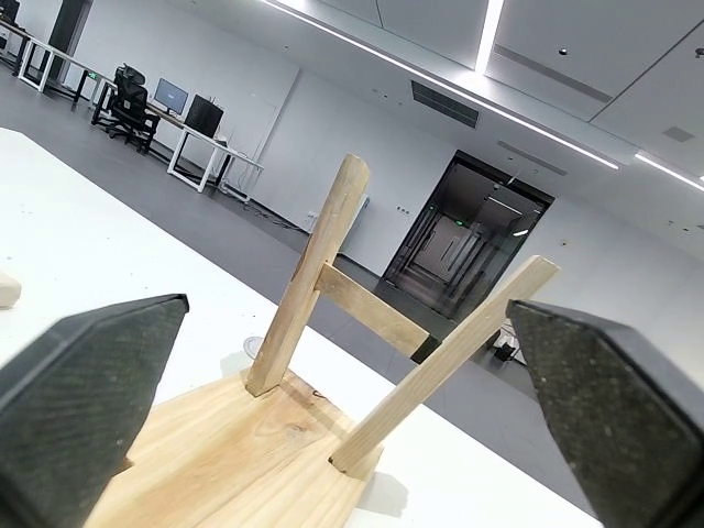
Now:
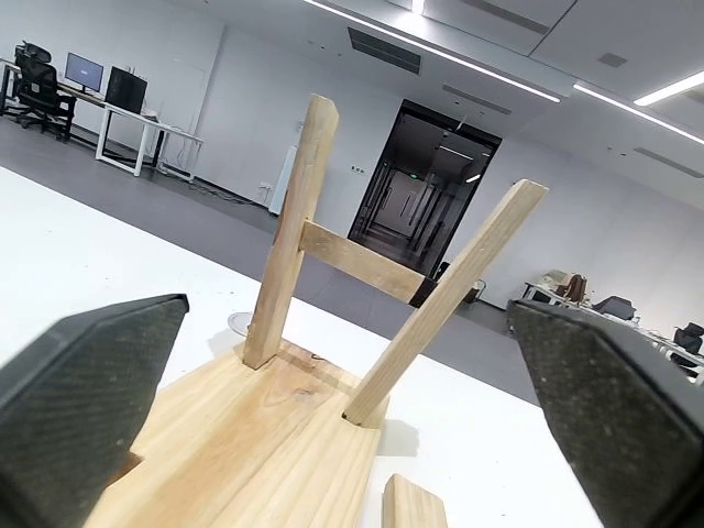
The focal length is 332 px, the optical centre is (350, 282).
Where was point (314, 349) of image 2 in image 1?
[316, 385]
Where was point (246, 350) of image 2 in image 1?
[250, 376]
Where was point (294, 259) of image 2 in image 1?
[308, 297]
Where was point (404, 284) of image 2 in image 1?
[407, 337]
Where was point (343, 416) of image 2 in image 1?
[330, 460]
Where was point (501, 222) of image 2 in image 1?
[509, 294]
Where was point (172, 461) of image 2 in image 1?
[157, 472]
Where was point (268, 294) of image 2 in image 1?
[279, 326]
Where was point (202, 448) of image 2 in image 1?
[187, 465]
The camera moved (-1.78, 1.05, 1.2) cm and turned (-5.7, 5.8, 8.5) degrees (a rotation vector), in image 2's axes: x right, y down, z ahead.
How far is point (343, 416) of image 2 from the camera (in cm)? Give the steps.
In image 1: (330, 460)
Lens distortion: small
Corrected for the turn = (330, 460) rotated by (5.7, -5.8, -8.5) degrees = (321, 424)
Disparity in x = 321 − 343 = -22 px
Pixels from centre = 321 − 350 = -29 px
Depth = (focal length × move right − pixels from centre × move ahead) / disparity = (332 × (-1.78) − (-29) × 1.2) / (-22) = (-590.96 − (-34.8)) / (-22) = -556.16 / (-22) = 25.3 cm
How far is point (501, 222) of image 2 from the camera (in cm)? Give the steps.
In image 1: (509, 294)
Lens distortion: small
Corrected for the turn = (509, 294) rotated by (5.7, -5.8, -8.5) degrees = (468, 241)
Disparity in x = 468 − 501 = -33 px
Pixels from centre = 468 − 350 = 118 px
Depth = (focal length × move right − pixels from centre × move ahead) / disparity = (332 × (-1.78) − 118 × 1.2) / (-33) = (-590.96 − 141.6) / (-33) = -732.56 / (-33) = 22.2 cm
